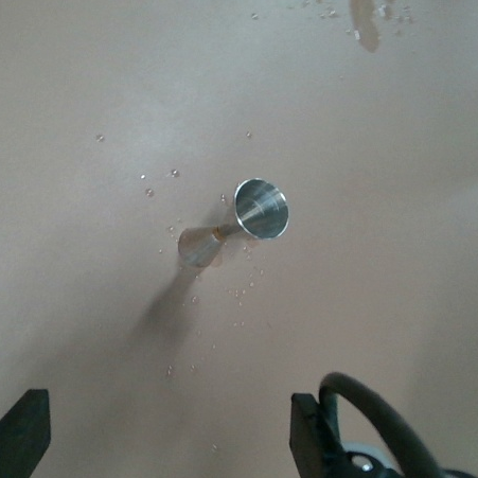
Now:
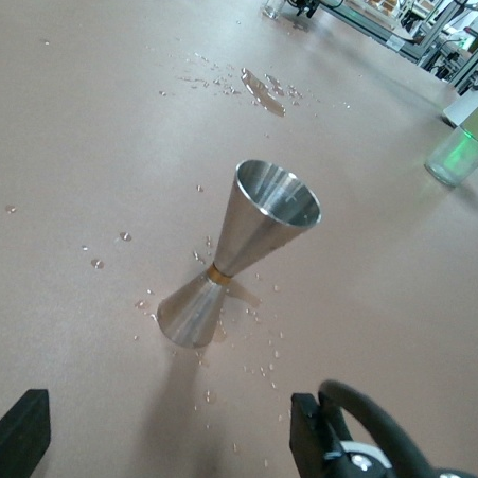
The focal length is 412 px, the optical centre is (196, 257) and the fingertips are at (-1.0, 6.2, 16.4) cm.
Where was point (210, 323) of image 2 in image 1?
[210, 256]
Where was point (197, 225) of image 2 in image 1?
[234, 170]
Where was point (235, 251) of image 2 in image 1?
[230, 224]
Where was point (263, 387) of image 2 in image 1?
[232, 303]
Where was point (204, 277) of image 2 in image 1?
[211, 230]
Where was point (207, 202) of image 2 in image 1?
[250, 149]
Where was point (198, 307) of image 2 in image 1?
[204, 246]
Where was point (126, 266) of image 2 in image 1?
[169, 198]
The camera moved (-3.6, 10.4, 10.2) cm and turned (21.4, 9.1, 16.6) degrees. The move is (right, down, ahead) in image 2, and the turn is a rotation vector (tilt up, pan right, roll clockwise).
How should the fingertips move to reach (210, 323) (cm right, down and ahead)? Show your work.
In image 1: (210, 256)
Lens distortion: small
Without the rotation = (210, 256) rotated by (-21.4, -9.1, -16.6) degrees = (166, 421)
Shift in y = 421 − 323 = 98 px
Pixels from centre = 421 − 257 = 164 px
Depth = (focal length × move down − pixels from centre × move ahead) / shift = (412 × 10.4 − 164 × 10.2) / 98 = (4284.8 − 1672.8) / 98 = 2612 / 98 = 26.7 cm
Right of the camera = (x − centre x) × depth / focal length = (210 − 196) × 26.7 / 412 = 0.9 cm
Down from the camera = (y − centre y) × depth / focal length = (323 − 257) × 26.7 / 412 = 4.3 cm
From the fingertips = (right, down, depth) − fingertips = (0.9, 4.3, 26.7) − (-1.0, 6.2, 16.4) = (1.9, -1.9, 10.3) cm
Would the fingertips close on that exact spot? no
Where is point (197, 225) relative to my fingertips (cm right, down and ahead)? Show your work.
In image 1: (234, 170)
Lens distortion: small
Without the rotation = (234, 170) rotated by (-21.4, -9.1, -16.6) degrees = (165, 326)
Shift in y = 326 − 225 = 101 px
Pixels from centre = 326 − 257 = 69 px
Depth = (focal length × move down − pixels from centre × move ahead) / shift = (412 × 10.4 − 69 × 10.2) / 101 = (4284.8 − 703.8) / 101 = 3581 / 101 = 35.5 cm
Right of the camera = (x − centre x) × depth / focal length = (197 − 196) × 35.5 / 412 = 0.1 cm
Down from the camera = (y − centre y) × depth / focal length = (225 − 257) × 35.5 / 412 = -2.8 cm
From the fingertips = (right, down, depth) − fingertips = (0.1, -2.8, 35.5) − (-1.0, 6.2, 16.4) = (1.1, -9.0, 19.1) cm
Would the fingertips close on that exact spot? no
